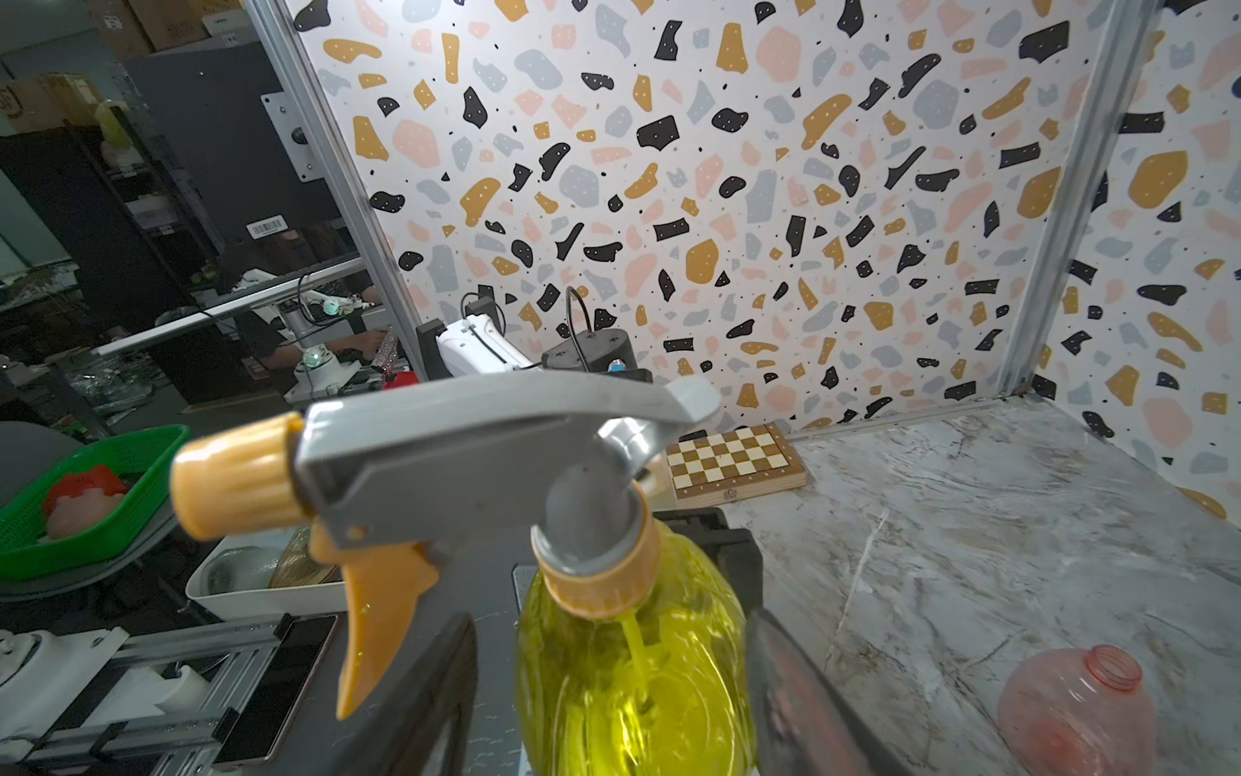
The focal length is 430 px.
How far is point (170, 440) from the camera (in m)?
1.10
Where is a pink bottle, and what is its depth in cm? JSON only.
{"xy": [1075, 712], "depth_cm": 35.1}
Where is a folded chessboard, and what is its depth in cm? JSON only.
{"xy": [735, 463], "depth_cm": 70.2}
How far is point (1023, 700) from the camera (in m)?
0.38
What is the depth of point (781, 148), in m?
0.62
